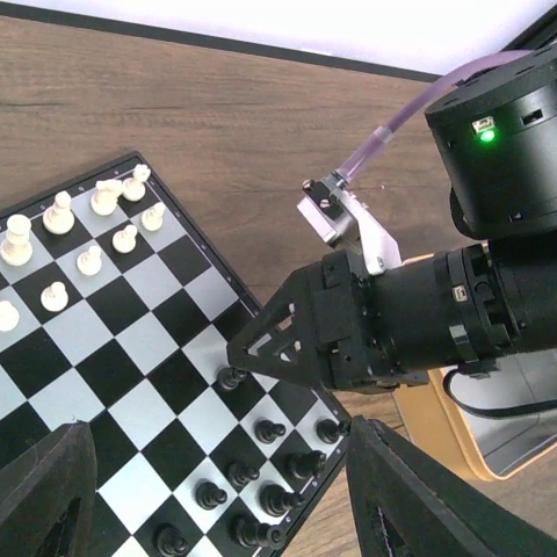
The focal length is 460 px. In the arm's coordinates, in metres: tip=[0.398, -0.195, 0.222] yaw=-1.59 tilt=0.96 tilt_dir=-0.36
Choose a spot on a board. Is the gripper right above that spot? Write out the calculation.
Board: at (128, 360)
Spot straight below the gripper: (77, 480)
Gap right in the picture ≈ 0.024 m
Gap up in the picture ≈ 0.071 m
Picture right, in the arm's axes = (cos(yaw), sin(yaw)) = (cos(-1.59), sin(-1.59)) = (-0.019, -1.000)
Picture up, in the arm's axes = (-sin(yaw), cos(yaw)) = (1.000, -0.019)
Move = gap right × picture right + gap up × picture up = 0.024 × (-0.019, -1.000) + 0.071 × (1.000, -0.019) = (0.071, -0.025) m
Goal = tip + move = (0.398, -0.195) + (0.071, -0.025) = (0.469, -0.220) m
Distance to move = √(0.071² + (-0.025)²) = 0.075 m
Lined up (within 0.02 m)? 0.075 ≥ 0.02, so no
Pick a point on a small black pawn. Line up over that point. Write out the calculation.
Small black pawn: at (208, 496)
Spot straight below the gripper: (77, 480)
Gap right in the picture ≈ 0.076 m
Gap up in the picture ≈ -0.008 m
Picture right, in the arm's axes = (cos(yaw), sin(yaw)) = (cos(-1.59), sin(-1.59)) = (-0.019, -1.000)
Picture up, in the arm's axes = (-sin(yaw), cos(yaw)) = (1.000, -0.019)
Move = gap right × picture right + gap up × picture up = 0.076 × (-0.019, -1.000) + (-0.008) × (1.000, -0.019) = (-0.009, -0.076) m
Goal = tip + move = (0.398, -0.195) + (-0.009, -0.076) = (0.389, -0.271) m
Distance to move = √((-0.009)² + (-0.076)²) = 0.077 m
Lined up before moving (within 0.02 m)? 0.077 ≥ 0.02, so no
